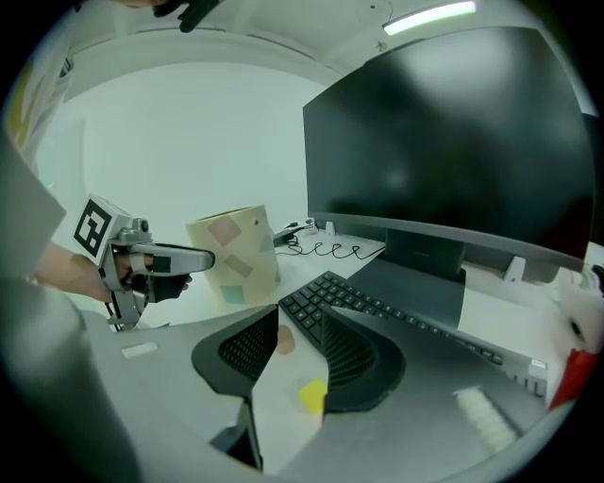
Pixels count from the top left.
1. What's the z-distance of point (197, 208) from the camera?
roughly 559 millimeters
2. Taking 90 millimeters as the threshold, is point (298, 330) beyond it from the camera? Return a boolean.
true
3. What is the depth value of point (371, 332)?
roughly 68 millimeters
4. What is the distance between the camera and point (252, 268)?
roughly 258 millimeters
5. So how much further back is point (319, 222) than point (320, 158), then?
roughly 316 millimeters
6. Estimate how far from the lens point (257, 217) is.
roughly 258 millimeters
